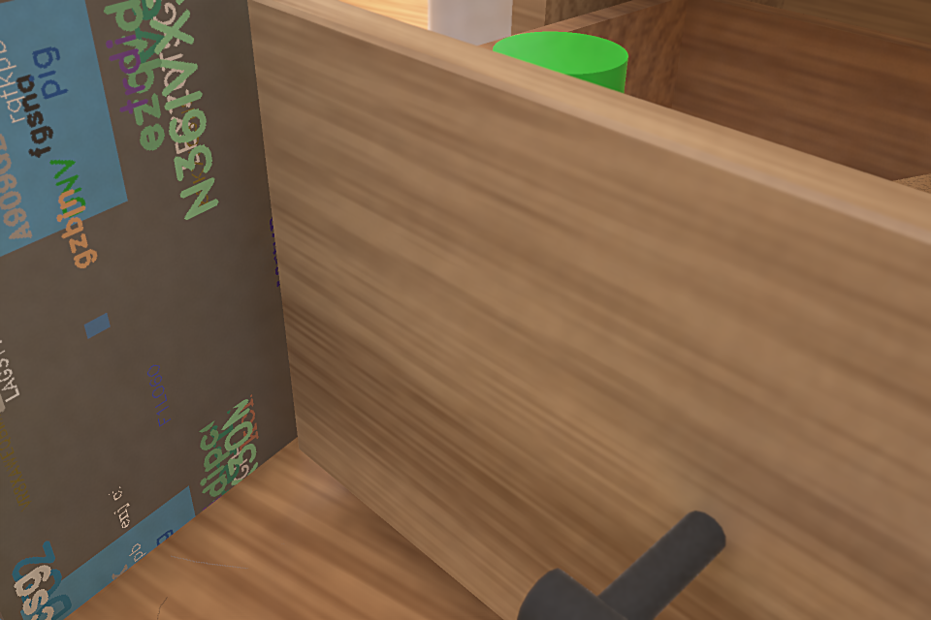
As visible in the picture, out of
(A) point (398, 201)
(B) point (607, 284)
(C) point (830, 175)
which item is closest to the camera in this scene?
(C) point (830, 175)

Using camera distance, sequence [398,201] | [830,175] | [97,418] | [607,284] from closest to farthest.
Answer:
[830,175] → [607,284] → [398,201] → [97,418]

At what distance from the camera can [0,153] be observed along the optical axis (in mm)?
169

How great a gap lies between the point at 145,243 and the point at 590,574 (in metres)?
0.123

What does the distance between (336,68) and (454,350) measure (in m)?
0.060

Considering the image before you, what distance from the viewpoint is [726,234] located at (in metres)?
0.123

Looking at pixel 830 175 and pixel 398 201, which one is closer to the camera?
pixel 830 175

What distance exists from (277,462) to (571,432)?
5.33 inches

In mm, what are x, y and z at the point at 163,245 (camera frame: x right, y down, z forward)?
(-71, -15, 210)

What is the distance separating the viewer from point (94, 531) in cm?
22.2

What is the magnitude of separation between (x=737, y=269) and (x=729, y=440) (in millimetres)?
29

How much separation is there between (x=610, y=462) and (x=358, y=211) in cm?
7.3

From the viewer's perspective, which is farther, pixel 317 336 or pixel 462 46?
pixel 317 336

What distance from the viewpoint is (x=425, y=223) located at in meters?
0.171

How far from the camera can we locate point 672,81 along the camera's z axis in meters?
0.299

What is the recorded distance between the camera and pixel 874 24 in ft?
1.130

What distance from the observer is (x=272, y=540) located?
0.247 m

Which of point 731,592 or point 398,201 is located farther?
point 398,201

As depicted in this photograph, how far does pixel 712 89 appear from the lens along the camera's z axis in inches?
11.46

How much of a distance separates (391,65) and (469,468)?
3.40 inches

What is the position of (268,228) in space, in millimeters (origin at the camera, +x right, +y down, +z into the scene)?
(-53, -22, 238)

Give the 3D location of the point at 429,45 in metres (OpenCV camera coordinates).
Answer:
(-0.006, -0.047, 0.158)

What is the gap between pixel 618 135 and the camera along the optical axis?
0.130m
